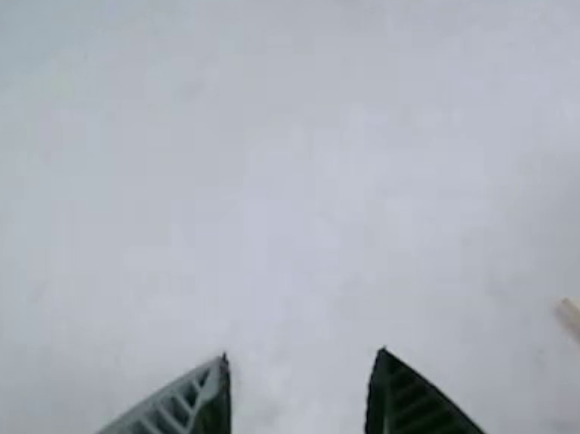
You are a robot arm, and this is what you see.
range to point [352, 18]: 0.415 metres
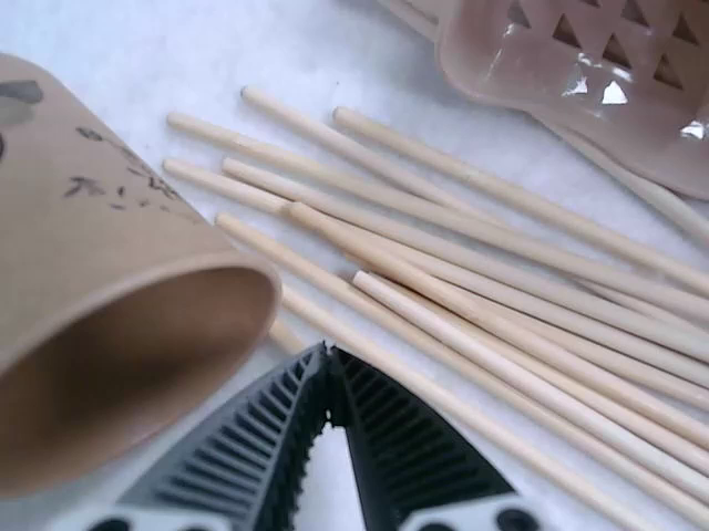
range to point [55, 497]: 0.141 metres
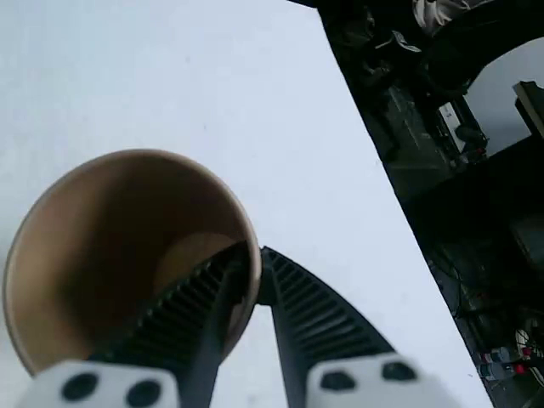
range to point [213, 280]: 0.111 metres
